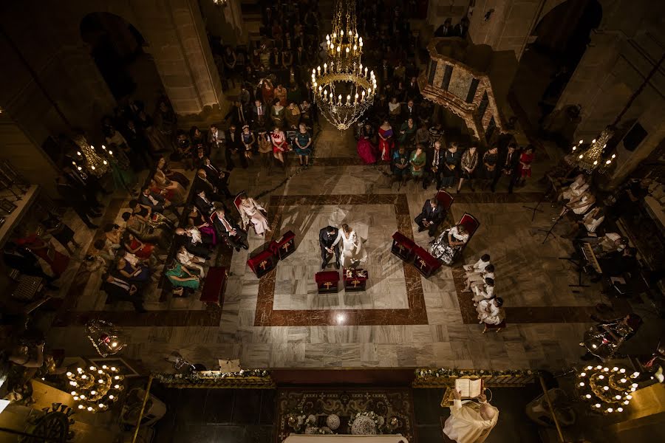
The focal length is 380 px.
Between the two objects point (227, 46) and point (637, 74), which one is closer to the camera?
point (637, 74)

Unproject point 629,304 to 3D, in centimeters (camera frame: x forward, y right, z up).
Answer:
(823, 641, -180)

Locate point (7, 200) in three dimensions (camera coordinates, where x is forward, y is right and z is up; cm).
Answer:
(935, -797, 52)

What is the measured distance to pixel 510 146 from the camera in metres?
9.73

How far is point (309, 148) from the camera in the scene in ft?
36.0

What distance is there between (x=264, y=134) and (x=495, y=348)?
305 inches

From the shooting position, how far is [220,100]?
40.8ft

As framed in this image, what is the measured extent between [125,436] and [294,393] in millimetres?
2882

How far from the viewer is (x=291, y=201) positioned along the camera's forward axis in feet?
34.6

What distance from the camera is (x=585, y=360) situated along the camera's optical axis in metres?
7.46

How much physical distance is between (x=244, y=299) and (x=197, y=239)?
5.82 ft

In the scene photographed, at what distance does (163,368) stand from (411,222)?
21.6 ft

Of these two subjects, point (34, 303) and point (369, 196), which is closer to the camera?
point (34, 303)

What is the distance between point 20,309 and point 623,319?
38.3 feet

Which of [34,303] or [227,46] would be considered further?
[227,46]

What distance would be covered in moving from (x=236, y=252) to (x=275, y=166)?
10.6 feet

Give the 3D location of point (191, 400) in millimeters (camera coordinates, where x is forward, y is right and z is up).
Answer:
(7270, -2686, -3420)

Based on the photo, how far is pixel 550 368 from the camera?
7426mm

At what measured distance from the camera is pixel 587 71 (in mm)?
10648

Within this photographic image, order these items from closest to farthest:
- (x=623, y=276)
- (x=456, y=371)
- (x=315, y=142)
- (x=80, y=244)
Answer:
(x=456, y=371)
(x=623, y=276)
(x=80, y=244)
(x=315, y=142)

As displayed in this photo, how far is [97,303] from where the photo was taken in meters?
8.62

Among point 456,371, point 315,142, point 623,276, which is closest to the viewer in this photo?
point 456,371

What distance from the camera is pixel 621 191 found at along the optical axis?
29.9 feet
